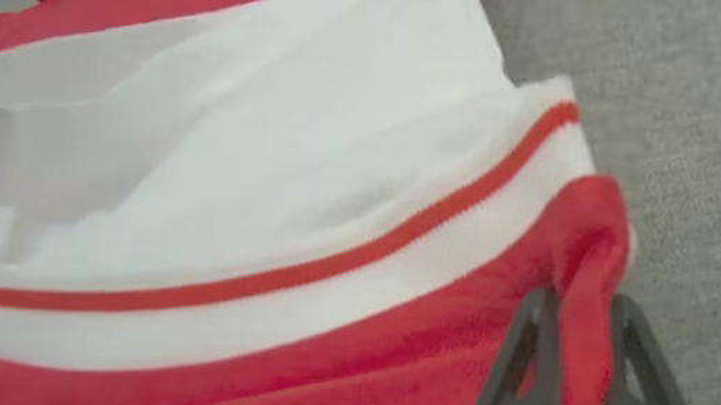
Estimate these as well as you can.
Find the depth of pixel (514, 63). Give it in inches. A rough figure will do. Leave out the unit.
7
Find the depth of pixel (368, 42). Give it in inches. A rough figure will do. Leave out the unit.
7
Find the depth of pixel (643, 268). Give it in inches. A rough figure will do. Leave out the unit.
5
Find the depth of pixel (117, 117). Give it in inches. A rough figure will do. Leave out the unit.
8
